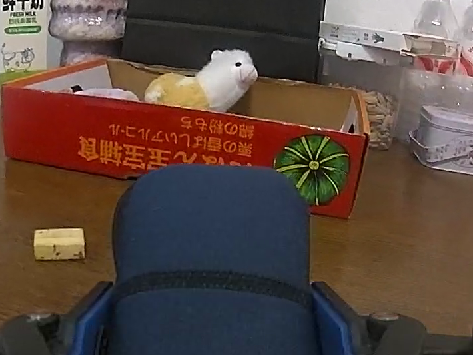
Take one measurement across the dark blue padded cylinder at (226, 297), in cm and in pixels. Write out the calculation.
Actual span ≈ 5.0 cm
Edges: (118, 299), (310, 297)
Span in the image = √((310 - 118)² + (299 - 297)²) = 192 px
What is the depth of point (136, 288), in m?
0.126
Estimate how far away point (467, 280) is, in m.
0.308
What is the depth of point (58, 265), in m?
0.287
